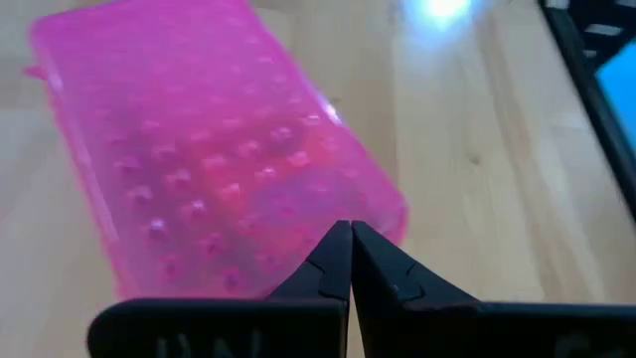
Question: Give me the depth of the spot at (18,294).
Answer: About 6.5 in

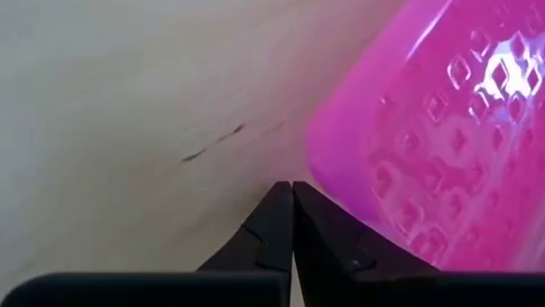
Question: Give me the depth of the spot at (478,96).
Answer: About 5.6 in

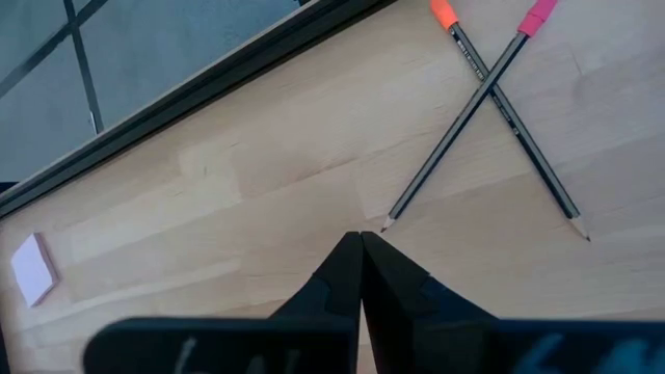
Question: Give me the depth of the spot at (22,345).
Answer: About 19.5 in

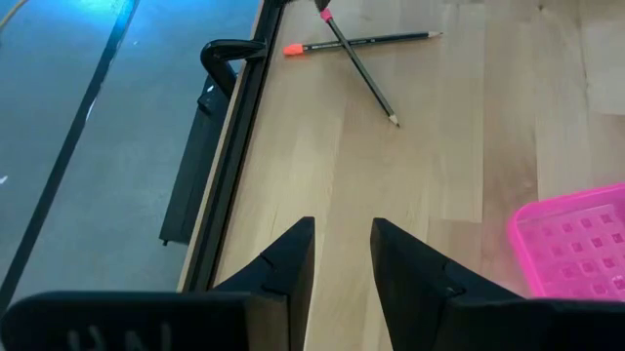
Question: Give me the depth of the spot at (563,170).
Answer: About 11.4 in

